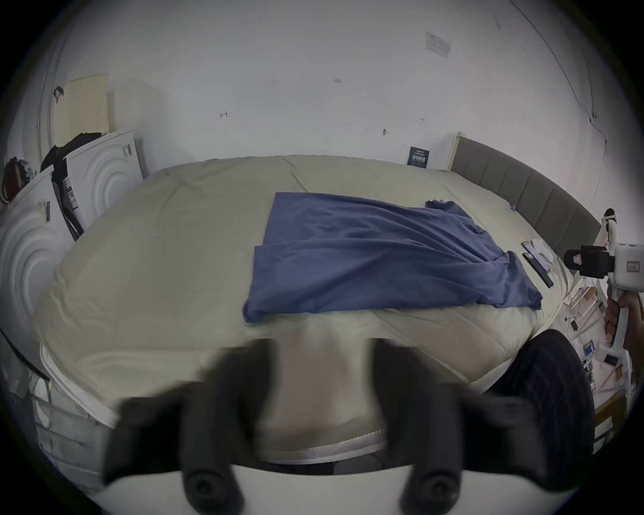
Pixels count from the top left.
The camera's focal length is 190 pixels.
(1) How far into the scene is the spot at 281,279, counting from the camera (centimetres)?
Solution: 25.9 cm, roughly.
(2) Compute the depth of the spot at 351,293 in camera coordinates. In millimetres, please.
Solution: Roughly 263 mm.
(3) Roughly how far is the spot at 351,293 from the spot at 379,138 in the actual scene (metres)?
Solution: Straight line: 1.167 m.
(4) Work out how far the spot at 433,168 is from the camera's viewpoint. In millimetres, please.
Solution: The camera is 1196 mm from the spot at 433,168.
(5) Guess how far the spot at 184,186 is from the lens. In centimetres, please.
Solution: 54.4 cm.
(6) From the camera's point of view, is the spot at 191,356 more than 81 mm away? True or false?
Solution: True
